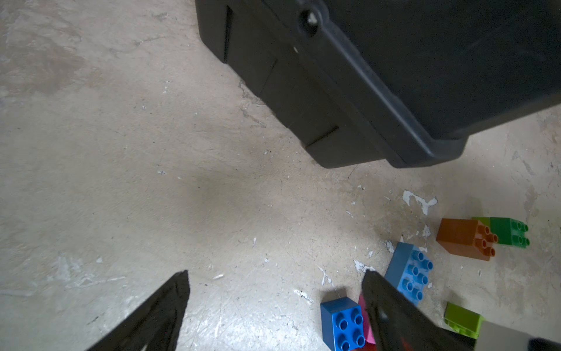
the toolbox near (x=364, y=76) offset above or below gripper aim (wrist camera) = 3.3 inches up
required lateral move for the toolbox near (x=364, y=76) = right
the toolbox near (x=364, y=76) approach depth from the jaw tips = 1.6 inches
